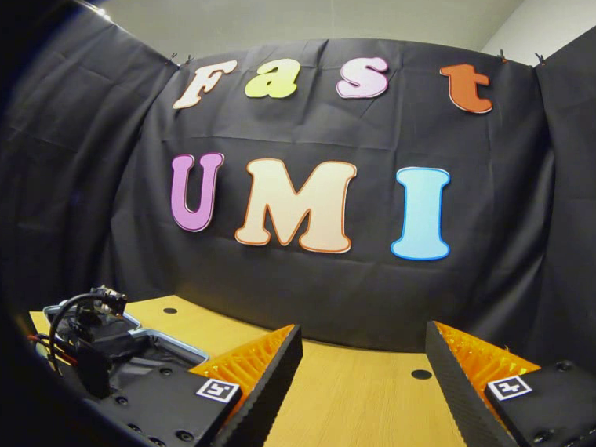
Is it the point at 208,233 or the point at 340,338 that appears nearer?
the point at 340,338

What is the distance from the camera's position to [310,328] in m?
0.75

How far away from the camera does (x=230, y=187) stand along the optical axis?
0.84 metres

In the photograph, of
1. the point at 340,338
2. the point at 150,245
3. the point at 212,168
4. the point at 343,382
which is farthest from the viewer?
the point at 150,245

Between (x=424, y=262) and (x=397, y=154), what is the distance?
0.40 metres

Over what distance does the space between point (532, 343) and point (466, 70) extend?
1.25 metres

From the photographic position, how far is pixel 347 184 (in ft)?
2.48

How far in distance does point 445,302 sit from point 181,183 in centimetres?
103.0

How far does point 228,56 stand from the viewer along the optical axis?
39.07 inches

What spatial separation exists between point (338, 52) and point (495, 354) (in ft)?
3.81

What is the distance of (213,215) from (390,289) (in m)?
0.64

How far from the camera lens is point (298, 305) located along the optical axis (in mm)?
766

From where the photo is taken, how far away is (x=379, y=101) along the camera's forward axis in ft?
2.46

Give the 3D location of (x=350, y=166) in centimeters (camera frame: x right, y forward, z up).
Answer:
(15.9, 75.8, 20.4)

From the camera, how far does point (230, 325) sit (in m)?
0.77

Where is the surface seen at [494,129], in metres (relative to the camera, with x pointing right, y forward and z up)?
(0.653, 0.611, 0.377)

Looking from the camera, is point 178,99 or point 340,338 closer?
point 340,338

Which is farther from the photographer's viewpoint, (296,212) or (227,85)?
(227,85)

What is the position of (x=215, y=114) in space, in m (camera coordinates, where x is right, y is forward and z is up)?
(-0.372, 0.918, 0.495)

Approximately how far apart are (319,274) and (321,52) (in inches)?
39.56

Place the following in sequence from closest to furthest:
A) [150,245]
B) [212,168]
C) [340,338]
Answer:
[340,338], [212,168], [150,245]

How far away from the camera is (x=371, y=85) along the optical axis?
76.4 cm

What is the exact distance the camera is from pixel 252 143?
84.0 centimetres
